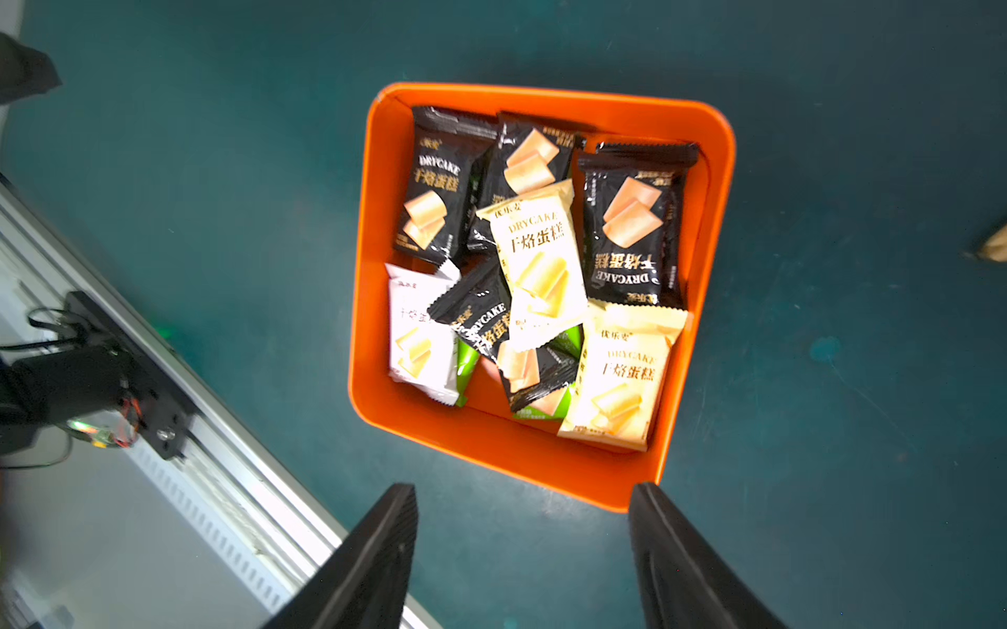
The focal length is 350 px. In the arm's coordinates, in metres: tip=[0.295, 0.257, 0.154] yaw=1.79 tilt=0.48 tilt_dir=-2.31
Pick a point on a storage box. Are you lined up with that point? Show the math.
Storage box: at (490, 440)
Spot straight below the gripper: (574, 385)
Error right in the image ≈ -0.051 m
Error up in the image ≈ -0.037 m
Image right, in the arm's axes = (cos(yaw), sin(yaw)) = (cos(1.79), sin(1.79)) = (-0.217, 0.976)
Image up, in the arm's axes = (-sin(yaw), cos(yaw)) = (-0.976, -0.217)
Move = error right × image right + error up × image up = -0.051 × (-0.217, 0.976) + (-0.037) × (-0.976, -0.217) = (0.047, -0.042) m
Goal = tip + move = (0.295, 0.257) + (0.047, -0.042) = (0.342, 0.215) m
Distance to move = √(0.047² + (-0.042)²) = 0.063 m
Lined up (within 0.02 m)? 0.063 ≥ 0.02, so no
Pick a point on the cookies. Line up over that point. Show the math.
Cookies: at (631, 229)
Spot straight below the gripper: (574, 385)
Error right in the image ≈ 0.029 m
Error up in the image ≈ 0.083 m
Image right, in the arm's axes = (cos(yaw), sin(yaw)) = (cos(1.79), sin(1.79)) = (-0.217, 0.976)
Image up, in the arm's axes = (-sin(yaw), cos(yaw)) = (-0.976, -0.217)
Move = error right × image right + error up × image up = 0.029 × (-0.217, 0.976) + 0.083 × (-0.976, -0.217) = (-0.087, 0.010) m
Goal = tip + move = (0.295, 0.257) + (-0.087, 0.010) = (0.208, 0.267) m
Distance to move = √((-0.087)² + 0.010²) = 0.088 m
Lined up already (within 0.02 m)? 0.088 ≥ 0.02, so no
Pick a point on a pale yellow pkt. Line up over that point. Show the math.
Pale yellow pkt: at (538, 261)
Spot straight below the gripper: (574, 385)
Error right in the image ≈ -0.018 m
Error up in the image ≈ 0.066 m
Image right, in the arm's axes = (cos(yaw), sin(yaw)) = (cos(1.79), sin(1.79)) = (-0.217, 0.976)
Image up, in the arm's axes = (-sin(yaw), cos(yaw)) = (-0.976, -0.217)
Move = error right × image right + error up × image up = -0.018 × (-0.217, 0.976) + 0.066 × (-0.976, -0.217) = (-0.061, -0.032) m
Goal = tip + move = (0.295, 0.257) + (-0.061, -0.032) = (0.234, 0.225) m
Distance to move = √((-0.061)² + (-0.032)²) = 0.069 m
Lined up already (within 0.02 m)? 0.069 ≥ 0.02, so no
